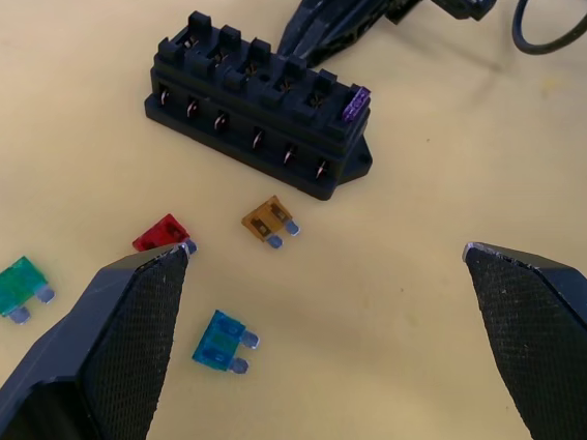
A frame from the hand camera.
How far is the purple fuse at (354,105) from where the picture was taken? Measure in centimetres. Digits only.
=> 17.2
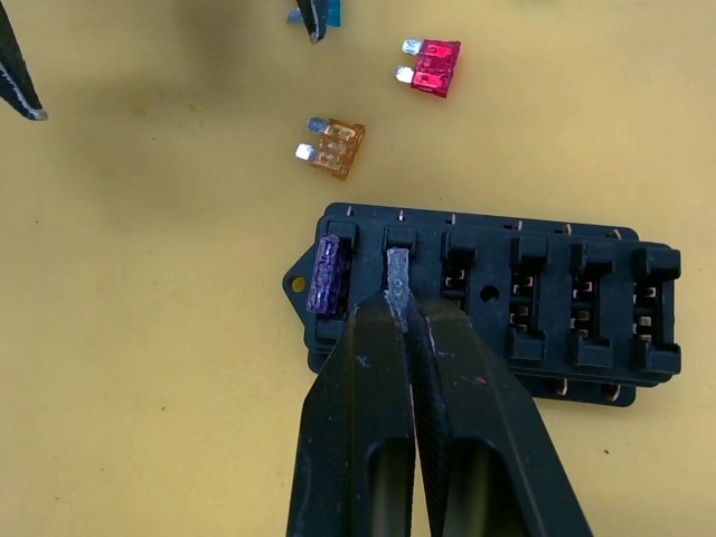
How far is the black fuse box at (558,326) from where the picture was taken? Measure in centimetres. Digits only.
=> 11.4
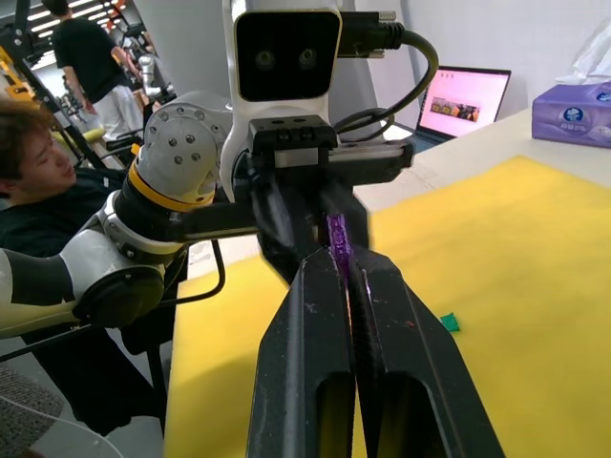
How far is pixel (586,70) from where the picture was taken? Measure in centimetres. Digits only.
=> 54.0
